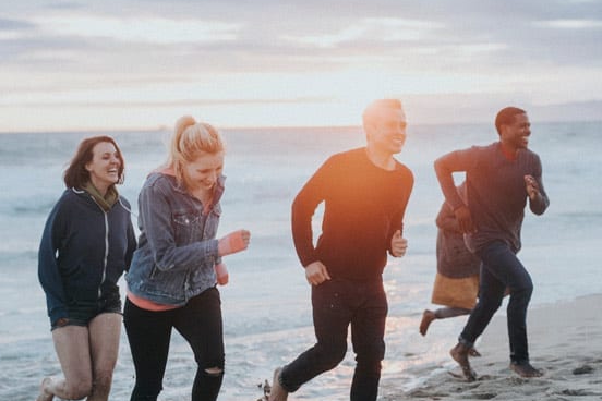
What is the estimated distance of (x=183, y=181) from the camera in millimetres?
4600

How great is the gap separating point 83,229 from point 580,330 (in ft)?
17.8

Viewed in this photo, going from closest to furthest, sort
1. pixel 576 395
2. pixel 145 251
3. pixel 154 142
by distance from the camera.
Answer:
pixel 145 251 → pixel 576 395 → pixel 154 142

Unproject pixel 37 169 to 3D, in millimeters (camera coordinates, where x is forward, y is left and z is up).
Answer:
(40752, 11617, 1373)

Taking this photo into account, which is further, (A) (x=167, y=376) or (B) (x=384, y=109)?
(A) (x=167, y=376)

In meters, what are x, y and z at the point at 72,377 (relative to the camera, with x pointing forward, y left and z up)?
(5.07, 1.25, -0.97)

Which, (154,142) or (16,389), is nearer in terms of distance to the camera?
(16,389)

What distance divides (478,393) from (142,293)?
2.80 m

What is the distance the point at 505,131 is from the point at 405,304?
14.8 ft

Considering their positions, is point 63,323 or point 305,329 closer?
point 63,323

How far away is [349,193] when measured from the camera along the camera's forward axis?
16.9ft

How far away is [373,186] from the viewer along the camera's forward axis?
518cm

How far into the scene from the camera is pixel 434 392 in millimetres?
6604

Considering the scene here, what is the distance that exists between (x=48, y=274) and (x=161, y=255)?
92 cm

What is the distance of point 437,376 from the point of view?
7.30 meters

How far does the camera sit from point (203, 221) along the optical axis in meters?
4.68

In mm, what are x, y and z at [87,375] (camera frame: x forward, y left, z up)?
(5104, 1179, -969)

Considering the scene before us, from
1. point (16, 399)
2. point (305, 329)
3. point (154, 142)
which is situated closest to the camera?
point (16, 399)

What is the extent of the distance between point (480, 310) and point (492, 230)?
2.09 feet

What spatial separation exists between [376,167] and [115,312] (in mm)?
1701

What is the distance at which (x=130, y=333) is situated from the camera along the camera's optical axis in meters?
4.70

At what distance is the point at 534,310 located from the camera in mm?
10435

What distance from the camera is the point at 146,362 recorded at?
15.5 feet
